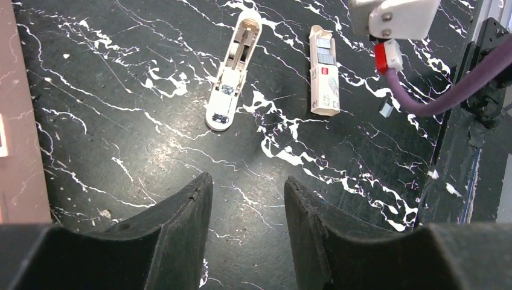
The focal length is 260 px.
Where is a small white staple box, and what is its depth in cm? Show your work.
Pixel: (322, 45)
Edge pixels: (310, 70), (337, 70)
Size in the image = 337 - 310 = 27 px
Real size: about 3.1 cm
Distance = focal length * real size / size in the image = 260 * 3.1 / 27 = 29.9 cm
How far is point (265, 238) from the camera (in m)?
0.257
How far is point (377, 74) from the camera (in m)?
0.347
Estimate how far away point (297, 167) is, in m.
0.283
